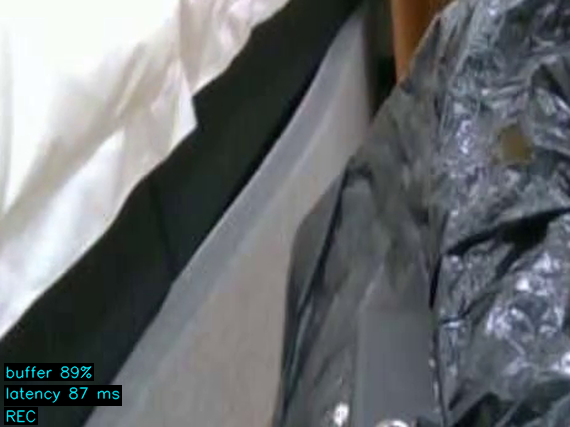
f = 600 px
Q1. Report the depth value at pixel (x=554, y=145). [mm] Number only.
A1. 110

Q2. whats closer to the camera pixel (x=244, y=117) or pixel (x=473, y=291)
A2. pixel (x=473, y=291)

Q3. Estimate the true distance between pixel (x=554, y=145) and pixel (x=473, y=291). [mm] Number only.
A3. 29

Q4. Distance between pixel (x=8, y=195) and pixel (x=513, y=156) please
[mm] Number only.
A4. 315

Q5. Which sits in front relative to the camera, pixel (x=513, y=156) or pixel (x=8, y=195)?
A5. pixel (x=513, y=156)

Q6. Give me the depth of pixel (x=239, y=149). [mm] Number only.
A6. 733

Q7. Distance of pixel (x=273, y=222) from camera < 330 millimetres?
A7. no

